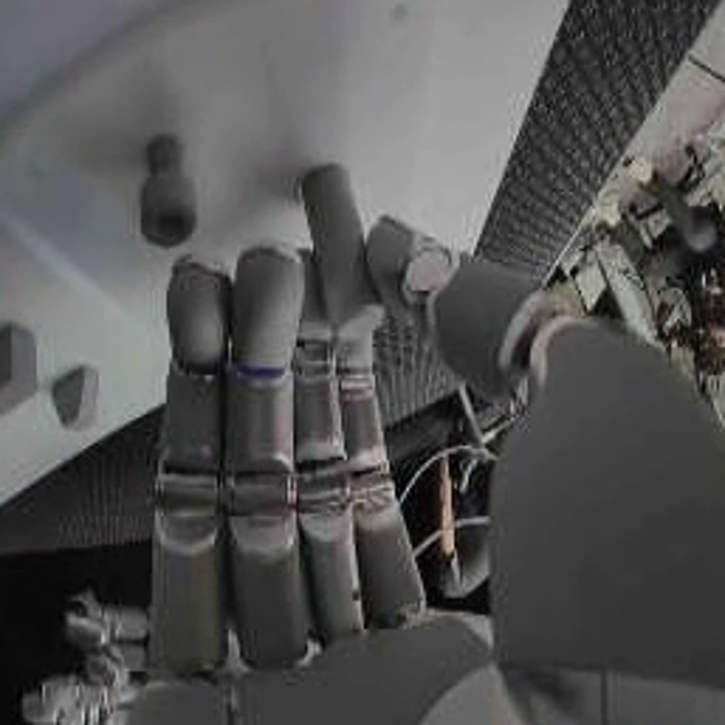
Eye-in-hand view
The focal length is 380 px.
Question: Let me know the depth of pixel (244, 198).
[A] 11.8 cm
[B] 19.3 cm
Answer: [A]

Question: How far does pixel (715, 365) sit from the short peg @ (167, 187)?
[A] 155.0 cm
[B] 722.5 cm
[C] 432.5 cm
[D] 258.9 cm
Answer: [D]

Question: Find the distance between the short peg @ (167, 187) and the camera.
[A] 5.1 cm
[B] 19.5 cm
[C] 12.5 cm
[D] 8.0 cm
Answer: [D]

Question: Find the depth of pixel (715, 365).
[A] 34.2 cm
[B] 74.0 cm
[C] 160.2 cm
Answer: [C]

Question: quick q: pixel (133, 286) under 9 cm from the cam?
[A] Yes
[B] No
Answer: [B]

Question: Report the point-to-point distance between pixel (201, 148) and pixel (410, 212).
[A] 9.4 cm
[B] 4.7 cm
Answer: [A]

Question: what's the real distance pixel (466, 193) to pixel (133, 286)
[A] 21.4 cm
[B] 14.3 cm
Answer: [B]

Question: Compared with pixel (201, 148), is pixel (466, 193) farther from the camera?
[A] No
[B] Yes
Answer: [B]

